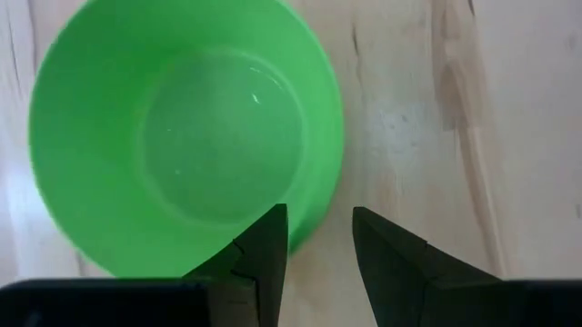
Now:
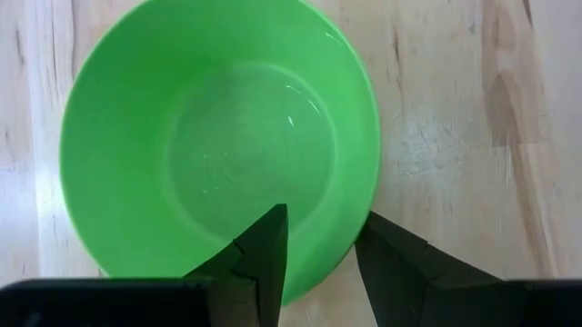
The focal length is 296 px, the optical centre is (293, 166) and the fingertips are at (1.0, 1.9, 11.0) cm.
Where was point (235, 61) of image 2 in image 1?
[204, 48]
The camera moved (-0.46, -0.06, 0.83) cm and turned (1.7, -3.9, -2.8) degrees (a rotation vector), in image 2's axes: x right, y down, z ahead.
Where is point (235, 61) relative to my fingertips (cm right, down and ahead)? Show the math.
Same point in image 1: (204, 48)
Lens distortion: small
Without the rotation = (204, 48) rotated by (-1.7, 3.9, 2.8) degrees = (232, 56)
Disparity in y = 56 − 61 = -5 px, too small to triangulate
Estimated depth ≈ 14.2 cm
Right of the camera = (x − centre x) × depth ÷ focal length = (235 − 293) × 14.2 ÷ 296 = -2.8 cm
Down from the camera = (y − centre y) × depth ÷ focal length = (61 − 166) × 14.2 ÷ 296 = -5.0 cm
Offset = (right, down, depth) − fingertips = (-2.8, -5.0, 14.2) − (1.0, 1.9, 11.0) = (-3.8, -6.9, 3.2) cm
Between the fingers? no
